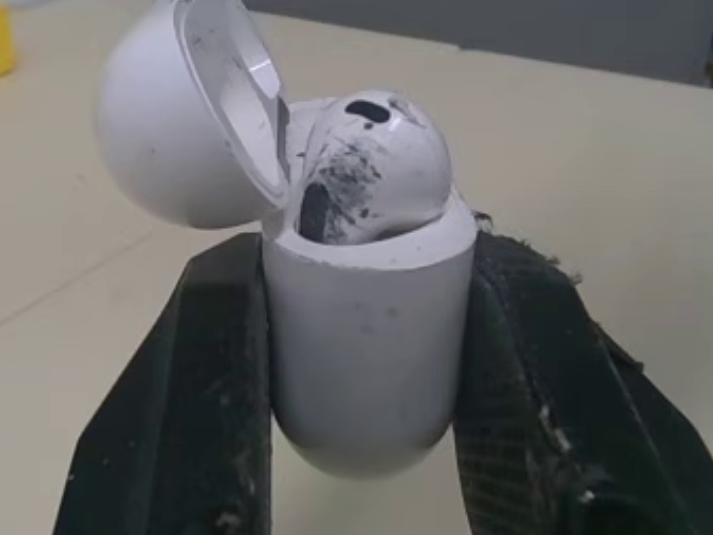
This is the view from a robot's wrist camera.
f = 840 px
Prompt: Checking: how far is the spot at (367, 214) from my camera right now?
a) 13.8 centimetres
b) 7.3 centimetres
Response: b)

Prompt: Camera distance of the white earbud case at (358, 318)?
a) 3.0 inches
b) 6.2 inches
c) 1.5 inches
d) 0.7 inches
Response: a)

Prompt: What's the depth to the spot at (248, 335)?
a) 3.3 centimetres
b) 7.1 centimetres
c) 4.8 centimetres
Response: b)

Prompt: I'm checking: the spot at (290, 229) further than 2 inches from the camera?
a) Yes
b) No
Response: a)

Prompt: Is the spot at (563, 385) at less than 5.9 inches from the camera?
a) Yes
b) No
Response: a)

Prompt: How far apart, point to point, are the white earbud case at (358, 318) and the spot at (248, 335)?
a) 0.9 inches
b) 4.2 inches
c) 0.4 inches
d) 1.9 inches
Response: c)

